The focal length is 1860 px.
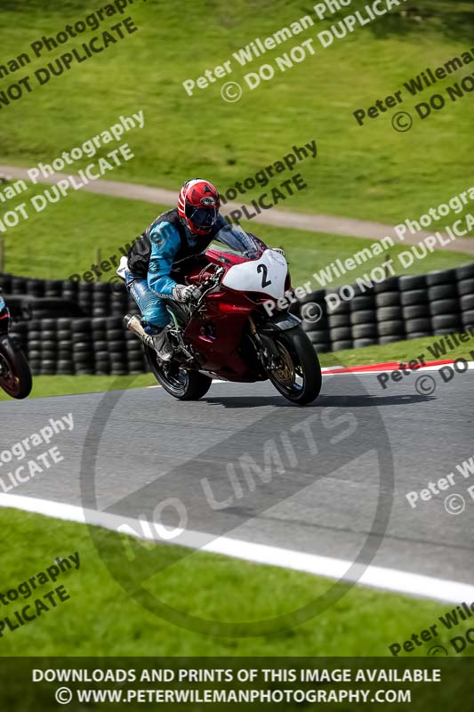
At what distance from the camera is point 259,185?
52.1 meters

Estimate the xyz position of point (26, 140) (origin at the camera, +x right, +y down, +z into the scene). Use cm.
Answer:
(-682, -697, 6022)

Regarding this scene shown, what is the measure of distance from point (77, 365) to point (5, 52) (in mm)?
45951

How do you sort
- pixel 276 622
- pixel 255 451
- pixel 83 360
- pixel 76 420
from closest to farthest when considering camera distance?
pixel 276 622 → pixel 255 451 → pixel 76 420 → pixel 83 360

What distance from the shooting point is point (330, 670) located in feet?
18.9

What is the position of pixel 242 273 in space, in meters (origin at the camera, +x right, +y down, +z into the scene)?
(0.04, -0.61, 13.80)

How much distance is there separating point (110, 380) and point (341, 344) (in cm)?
503

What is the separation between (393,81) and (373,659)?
192 feet

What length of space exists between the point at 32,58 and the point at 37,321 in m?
45.0

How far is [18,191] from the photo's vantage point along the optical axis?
5222cm

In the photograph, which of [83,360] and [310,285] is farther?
[310,285]

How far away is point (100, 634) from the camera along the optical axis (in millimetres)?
6406

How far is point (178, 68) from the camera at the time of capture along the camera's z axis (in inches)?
2697

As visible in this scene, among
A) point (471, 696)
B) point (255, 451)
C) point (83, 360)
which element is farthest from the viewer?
point (83, 360)

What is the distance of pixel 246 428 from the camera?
1370cm

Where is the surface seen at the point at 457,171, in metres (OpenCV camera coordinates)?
(6.06, -5.07, 51.12)

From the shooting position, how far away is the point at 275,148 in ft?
186

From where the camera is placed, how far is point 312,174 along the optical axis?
52.5 metres

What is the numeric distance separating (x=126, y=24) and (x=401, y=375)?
53.6m

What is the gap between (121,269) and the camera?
1717 centimetres

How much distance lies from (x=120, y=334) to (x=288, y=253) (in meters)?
13.7

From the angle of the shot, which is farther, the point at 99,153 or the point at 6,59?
the point at 6,59

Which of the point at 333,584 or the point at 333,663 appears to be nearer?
the point at 333,663
